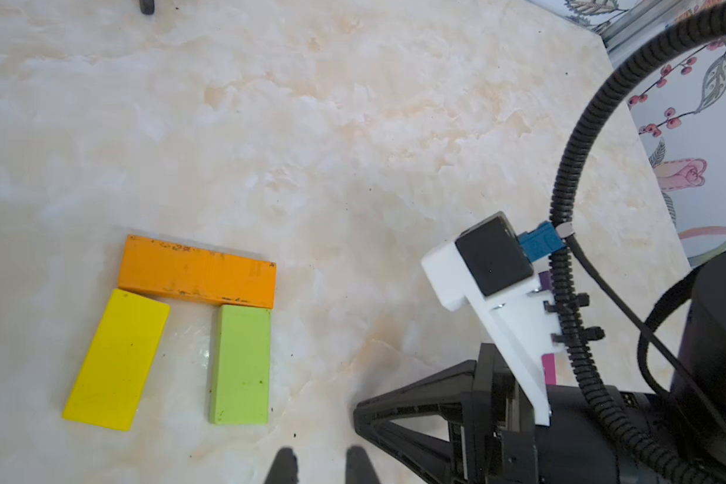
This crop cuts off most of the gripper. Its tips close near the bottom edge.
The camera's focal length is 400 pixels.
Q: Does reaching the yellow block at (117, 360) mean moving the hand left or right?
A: From what I can see, left.
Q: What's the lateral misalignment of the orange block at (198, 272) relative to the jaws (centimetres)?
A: For the orange block at (198, 272): 7.1cm to the left.
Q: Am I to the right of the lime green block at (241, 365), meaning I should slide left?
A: yep
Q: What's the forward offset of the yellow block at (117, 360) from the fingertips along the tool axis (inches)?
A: The yellow block at (117, 360) is 3.5in ahead.
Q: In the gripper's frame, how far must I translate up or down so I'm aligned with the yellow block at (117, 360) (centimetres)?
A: The TCP, moving up or down in the gripper's frame to center on the yellow block at (117, 360), needs to go 4.6cm down.
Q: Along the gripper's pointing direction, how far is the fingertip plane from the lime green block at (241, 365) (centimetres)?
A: That'd be 10.7cm.
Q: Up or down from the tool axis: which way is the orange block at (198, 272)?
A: To aim directly at the orange block at (198, 272), the end effector must shift, in its own frame, down.
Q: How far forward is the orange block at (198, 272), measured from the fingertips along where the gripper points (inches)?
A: 5.3in ahead.
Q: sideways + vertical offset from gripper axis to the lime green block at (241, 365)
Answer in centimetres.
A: The alignment correction needed for the lime green block at (241, 365) in the end effector's frame is 4.6cm to the left and 6.6cm down.
